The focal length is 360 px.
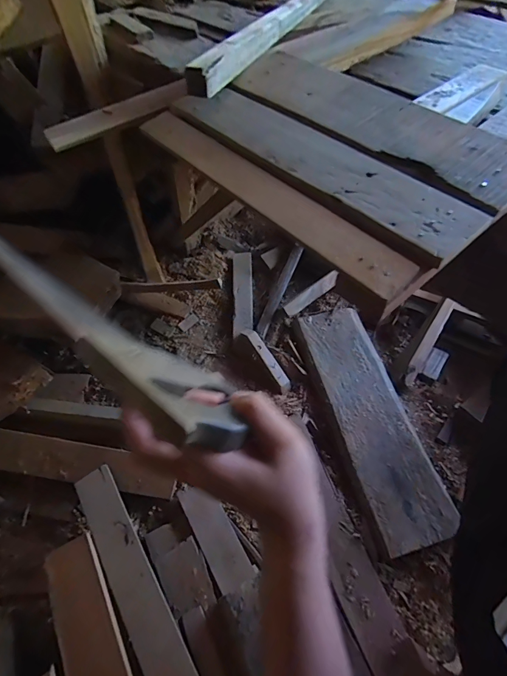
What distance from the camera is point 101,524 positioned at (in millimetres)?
810

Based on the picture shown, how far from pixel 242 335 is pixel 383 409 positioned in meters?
0.47

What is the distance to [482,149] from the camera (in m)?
0.44

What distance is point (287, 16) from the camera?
27.71 inches

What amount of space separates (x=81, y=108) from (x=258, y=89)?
81.6cm

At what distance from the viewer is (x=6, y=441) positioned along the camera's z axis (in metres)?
0.95

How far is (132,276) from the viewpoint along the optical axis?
4.266ft

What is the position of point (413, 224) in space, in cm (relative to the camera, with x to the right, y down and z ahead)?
(17.2, -12.3, 38.8)

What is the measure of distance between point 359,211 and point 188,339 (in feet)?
2.79

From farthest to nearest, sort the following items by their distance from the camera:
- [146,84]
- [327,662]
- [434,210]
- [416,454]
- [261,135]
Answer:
[416,454] → [146,84] → [261,135] → [434,210] → [327,662]

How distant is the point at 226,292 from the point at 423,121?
2.724 ft

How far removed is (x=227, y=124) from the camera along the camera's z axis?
527 millimetres

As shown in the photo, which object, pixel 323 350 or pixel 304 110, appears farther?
pixel 323 350

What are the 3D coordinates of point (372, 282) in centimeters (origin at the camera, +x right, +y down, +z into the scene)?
(11.8, -5.5, 35.7)

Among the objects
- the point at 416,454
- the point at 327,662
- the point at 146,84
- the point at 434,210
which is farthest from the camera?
the point at 416,454

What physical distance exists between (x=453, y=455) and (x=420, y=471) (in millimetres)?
135

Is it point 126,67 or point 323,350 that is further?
point 323,350

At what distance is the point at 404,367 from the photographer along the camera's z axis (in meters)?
1.15

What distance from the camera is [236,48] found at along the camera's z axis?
1.864 feet

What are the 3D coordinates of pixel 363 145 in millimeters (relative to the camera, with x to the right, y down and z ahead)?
(142, -249, 466)

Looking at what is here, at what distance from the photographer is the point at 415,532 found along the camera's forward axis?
0.84 m

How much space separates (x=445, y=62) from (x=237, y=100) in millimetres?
466
